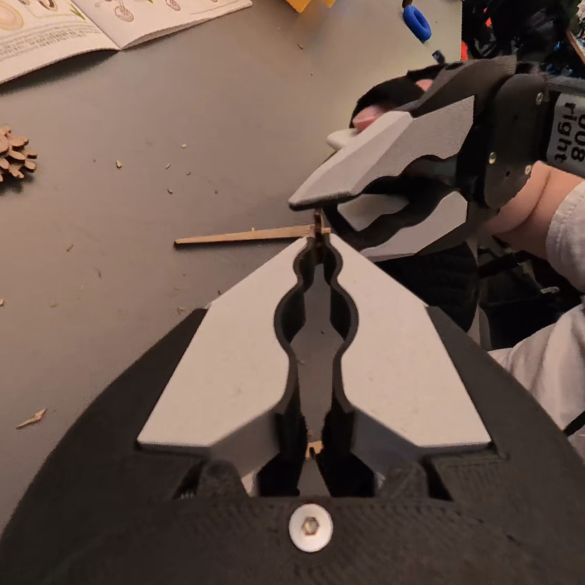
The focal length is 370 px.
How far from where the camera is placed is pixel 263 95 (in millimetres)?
272

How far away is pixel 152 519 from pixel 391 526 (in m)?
0.033

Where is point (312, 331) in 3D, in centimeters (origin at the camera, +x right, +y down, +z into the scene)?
(1.4, 2.2, 22.5)

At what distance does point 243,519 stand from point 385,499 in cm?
2.0

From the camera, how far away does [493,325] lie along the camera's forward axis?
5.617ft

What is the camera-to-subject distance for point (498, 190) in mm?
201

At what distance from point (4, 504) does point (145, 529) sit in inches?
4.29

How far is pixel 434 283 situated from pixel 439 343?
0.218 metres

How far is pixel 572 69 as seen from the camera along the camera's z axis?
11.401 ft

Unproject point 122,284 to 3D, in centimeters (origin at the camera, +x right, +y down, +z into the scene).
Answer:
(-7.4, -0.5, 17.2)

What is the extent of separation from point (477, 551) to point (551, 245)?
455 millimetres

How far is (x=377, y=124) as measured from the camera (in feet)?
0.516

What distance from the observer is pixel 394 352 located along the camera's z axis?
82mm

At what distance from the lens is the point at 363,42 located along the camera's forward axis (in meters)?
0.409

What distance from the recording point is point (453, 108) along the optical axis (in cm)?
16.0

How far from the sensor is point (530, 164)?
0.207 meters

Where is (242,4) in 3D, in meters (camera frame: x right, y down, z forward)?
(-0.039, -0.239, 0.293)
